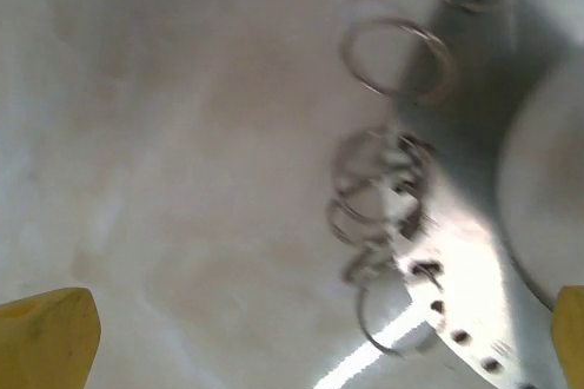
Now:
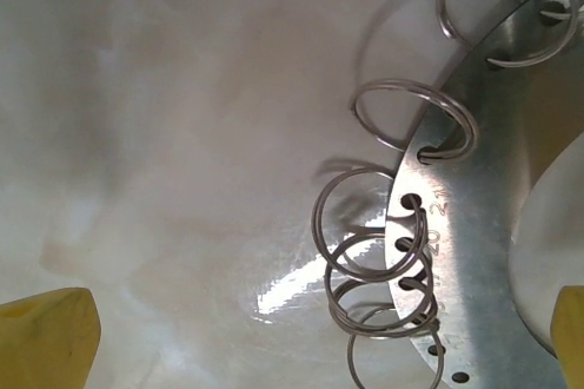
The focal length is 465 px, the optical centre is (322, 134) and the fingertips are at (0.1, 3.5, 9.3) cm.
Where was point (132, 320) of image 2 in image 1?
[146, 325]
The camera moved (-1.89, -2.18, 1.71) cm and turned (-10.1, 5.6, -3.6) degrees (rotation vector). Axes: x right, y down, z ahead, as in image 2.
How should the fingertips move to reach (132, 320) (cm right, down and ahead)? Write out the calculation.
Match in image 1: (146, 325)
Lens distortion: small
Corrected for the turn = (146, 325) rotated by (10.1, -5.6, 3.6) degrees = (94, 228)
Parallax in y = 228 − 320 = -92 px
Pixels from centre = 228 − 134 = 94 px
Depth = (focal length × move down − pixels from centre × move ahead) / parallax = (465 × (-2.18) − 94 × 1.71) / (-92) = (-1013.7 − 160.74) / (-92) = -1174.44 / (-92) = 12.8 cm
Right of the camera = (x − centre x) × depth / focal length = (132 − 322) × 12.8 / 465 = -5.2 cm
Down from the camera = (y − centre y) × depth / focal length = (320 − 134) × 12.8 / 465 = 5.1 cm
Offset = (right, down, depth) − fingertips = (-5.2, 5.1, 12.8) − (0.1, 3.5, 9.3) = (-5.3, 1.6, 3.5) cm
Between the fingers? no
